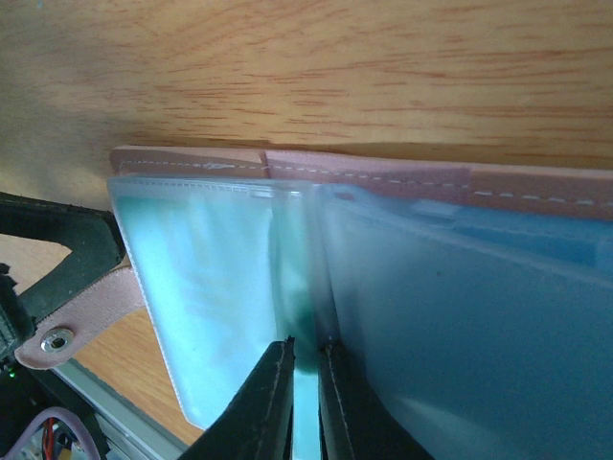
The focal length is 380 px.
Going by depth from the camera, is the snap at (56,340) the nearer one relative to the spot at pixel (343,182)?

No

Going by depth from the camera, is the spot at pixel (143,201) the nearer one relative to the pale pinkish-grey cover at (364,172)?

No

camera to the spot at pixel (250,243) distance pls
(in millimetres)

Approximately 86 mm

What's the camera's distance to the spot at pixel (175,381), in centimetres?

Approximately 13.0 cm

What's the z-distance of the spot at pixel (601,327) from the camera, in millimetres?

Approximately 52 mm

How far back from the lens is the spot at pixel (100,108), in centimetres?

Approximately 11.5 cm

